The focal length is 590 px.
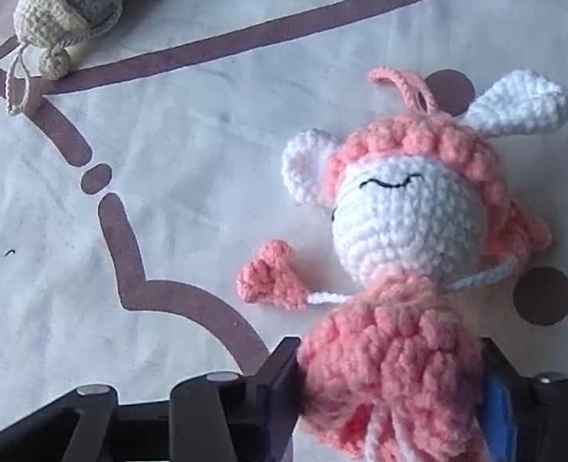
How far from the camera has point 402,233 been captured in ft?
0.47

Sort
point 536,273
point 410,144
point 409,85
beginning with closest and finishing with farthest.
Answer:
point 410,144 < point 536,273 < point 409,85

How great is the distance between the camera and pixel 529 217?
182mm

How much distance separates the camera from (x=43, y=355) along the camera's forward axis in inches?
8.85

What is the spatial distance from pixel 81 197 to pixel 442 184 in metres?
0.15

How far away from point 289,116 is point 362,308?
0.11 m

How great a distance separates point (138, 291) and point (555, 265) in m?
0.15

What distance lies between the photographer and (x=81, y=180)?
0.24 meters

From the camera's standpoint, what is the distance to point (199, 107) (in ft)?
0.77

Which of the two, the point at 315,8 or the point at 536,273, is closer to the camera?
the point at 536,273

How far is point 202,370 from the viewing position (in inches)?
8.12

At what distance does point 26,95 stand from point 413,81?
172 mm

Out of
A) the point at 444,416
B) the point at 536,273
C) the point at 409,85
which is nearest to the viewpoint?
the point at 444,416

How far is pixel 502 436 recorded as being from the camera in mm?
103

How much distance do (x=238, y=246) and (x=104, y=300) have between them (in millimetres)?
58

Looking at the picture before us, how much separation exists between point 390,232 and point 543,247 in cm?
7.2

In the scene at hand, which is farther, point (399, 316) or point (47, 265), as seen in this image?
point (47, 265)

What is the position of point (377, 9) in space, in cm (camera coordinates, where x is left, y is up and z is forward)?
(-3.6, 9.1, 22.9)

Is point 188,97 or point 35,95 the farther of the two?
point 35,95

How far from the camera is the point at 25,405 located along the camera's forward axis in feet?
0.73

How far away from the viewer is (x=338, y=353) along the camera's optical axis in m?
0.13

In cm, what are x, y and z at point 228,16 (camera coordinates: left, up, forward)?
(2.6, 9.2, 24.4)

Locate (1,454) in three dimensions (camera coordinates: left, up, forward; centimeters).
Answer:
(4.5, -3.4, 8.0)
